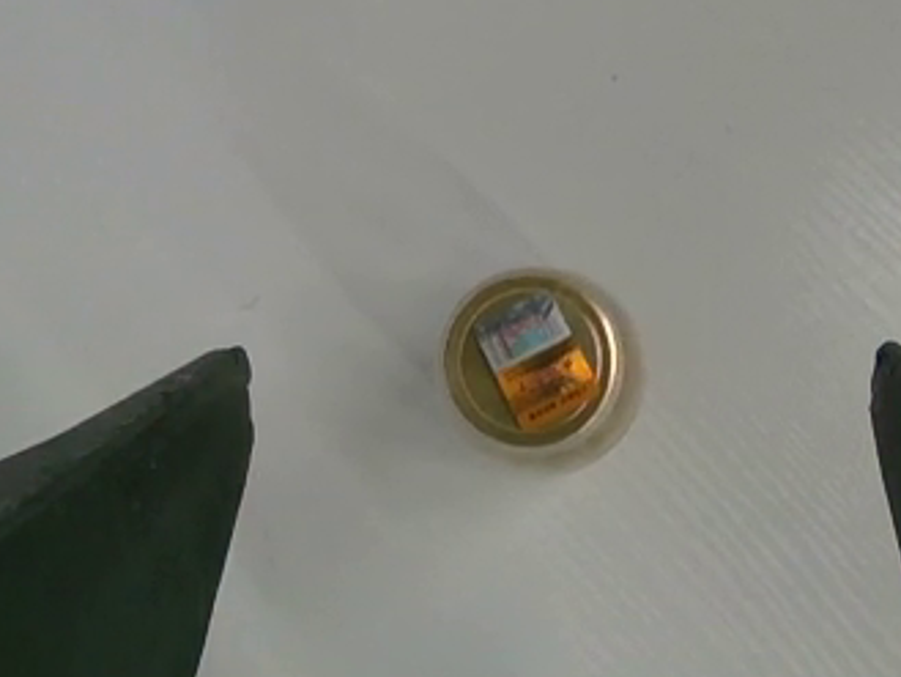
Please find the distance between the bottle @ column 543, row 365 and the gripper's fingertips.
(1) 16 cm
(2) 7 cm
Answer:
(2)
